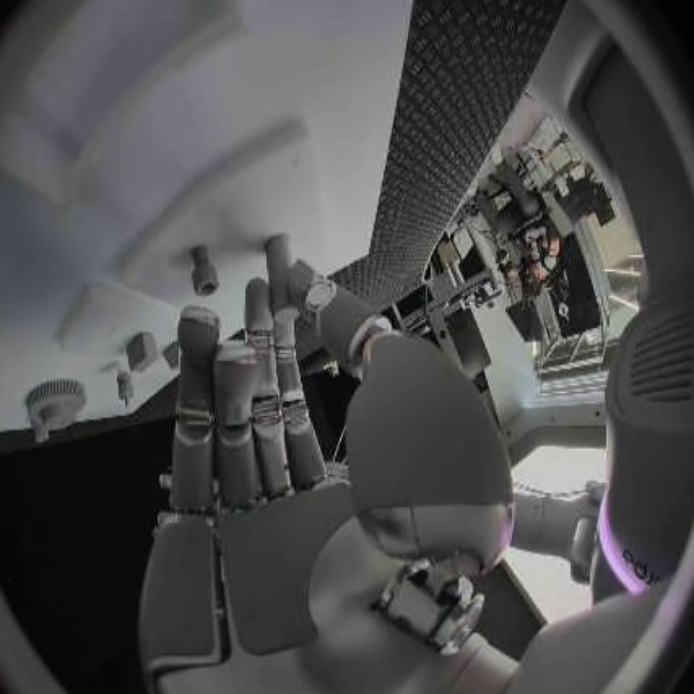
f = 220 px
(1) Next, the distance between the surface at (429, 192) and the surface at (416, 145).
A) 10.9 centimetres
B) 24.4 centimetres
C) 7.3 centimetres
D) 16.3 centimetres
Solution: C
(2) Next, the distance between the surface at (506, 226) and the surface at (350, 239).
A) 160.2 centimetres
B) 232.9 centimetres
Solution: B
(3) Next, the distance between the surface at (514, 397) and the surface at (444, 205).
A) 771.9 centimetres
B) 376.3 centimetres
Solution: B
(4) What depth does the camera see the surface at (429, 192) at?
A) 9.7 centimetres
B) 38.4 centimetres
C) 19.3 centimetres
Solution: C
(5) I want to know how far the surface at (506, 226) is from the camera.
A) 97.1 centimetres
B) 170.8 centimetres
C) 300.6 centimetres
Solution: B
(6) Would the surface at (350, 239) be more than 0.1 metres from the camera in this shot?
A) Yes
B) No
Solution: A
